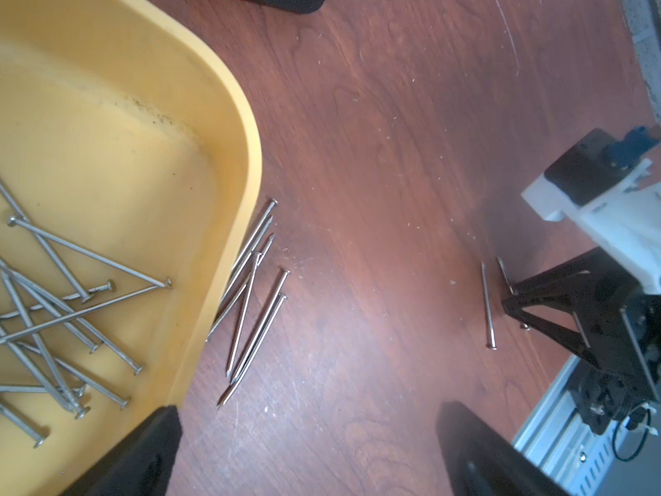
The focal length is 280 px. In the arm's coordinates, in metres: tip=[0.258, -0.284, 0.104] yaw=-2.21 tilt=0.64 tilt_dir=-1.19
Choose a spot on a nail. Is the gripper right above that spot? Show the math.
Nail: pixel (16, 221)
Where the gripper would land: (259, 348)
Offset right in the image ≈ -0.122 m
Offset up in the image ≈ 0.070 m
Image right, in the arm's axes = (cos(yaw), sin(yaw)) = (cos(-2.21), sin(-2.21)) = (-0.597, -0.803)
Image up, in the arm's axes = (-sin(yaw), cos(yaw)) = (0.803, -0.597)
Move = offset right * image right + offset up * image up = -0.122 * (-0.597, -0.803) + 0.070 * (0.803, -0.597) = (0.129, 0.056) m
Target = tip + move = (0.258, -0.284) + (0.129, 0.056) = (0.387, -0.228) m
Distance to move = sqrt(0.129^2 + 0.056^2) = 0.141 m
Lined up (within 0.02 m)? 0.141 >= 0.02, so no
